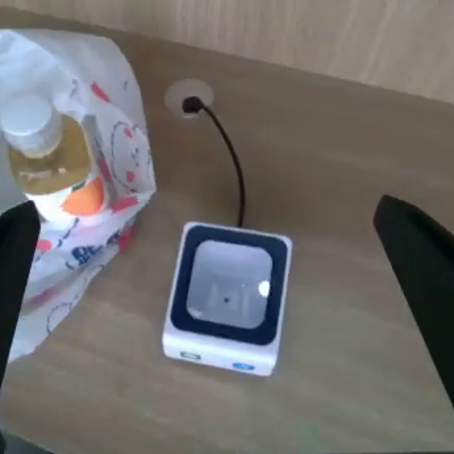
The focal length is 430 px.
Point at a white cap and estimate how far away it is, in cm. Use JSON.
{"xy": [30, 119], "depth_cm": 29.3}
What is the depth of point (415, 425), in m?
0.356
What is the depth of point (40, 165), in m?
0.316
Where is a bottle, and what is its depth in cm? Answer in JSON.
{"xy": [50, 157], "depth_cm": 31.3}
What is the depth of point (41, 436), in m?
0.367
